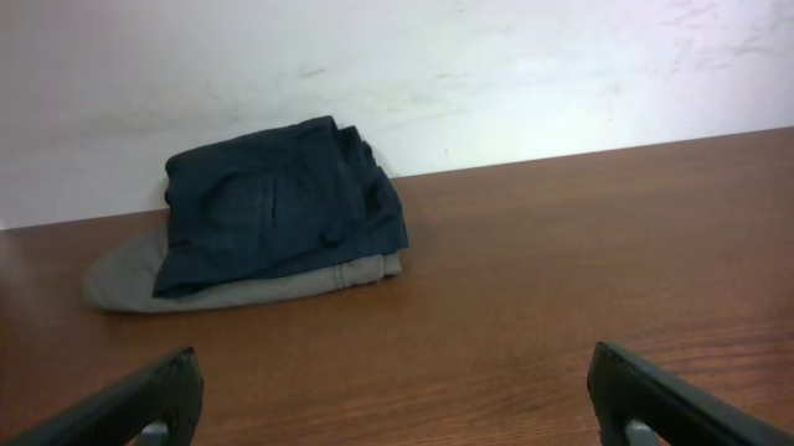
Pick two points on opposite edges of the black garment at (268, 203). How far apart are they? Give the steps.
Actual size ≈ 24.9 cm
Edge pixels: (168, 226), (386, 178)
Apparent size = √((386 - 168)² + (226 - 178)²) = 223 px
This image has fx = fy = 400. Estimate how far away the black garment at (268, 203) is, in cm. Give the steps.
Distance from the camera = focal length × actual size / apparent size = 400 × 24.9 / 223 = 44.7 cm
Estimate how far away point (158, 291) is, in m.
0.383
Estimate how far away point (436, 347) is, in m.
0.328
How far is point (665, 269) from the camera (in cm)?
38.6
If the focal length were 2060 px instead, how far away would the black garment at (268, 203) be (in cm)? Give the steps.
Distance from the camera = focal length × actual size / apparent size = 2060 × 24.9 / 223 = 230.0 cm
